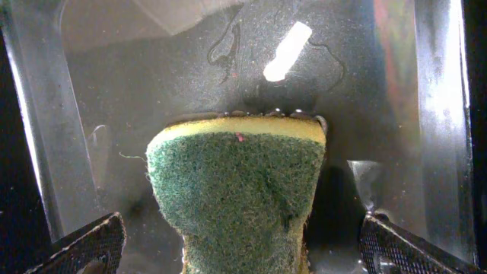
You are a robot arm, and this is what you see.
Q1. Gripper needs to face the green-and-yellow scouring sponge at (237,199). What's the shift across and up/down? Tell me briefly.
A1. Jog 0.001m left and 0.022m up.

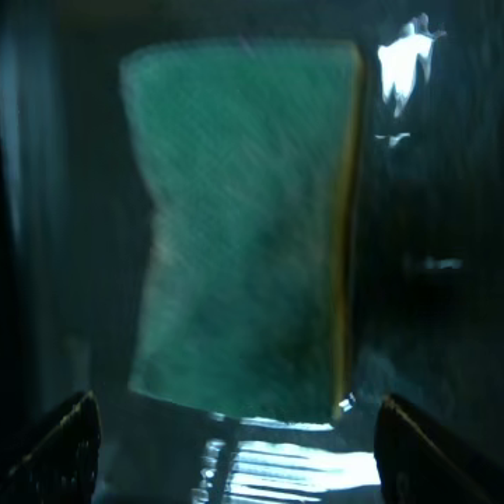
Q2. Gripper needs to face the green sponge at (247,223). What's the shift across and up/down? Tell me briefly.
A2. Jog 0.003m right and 0.031m up.

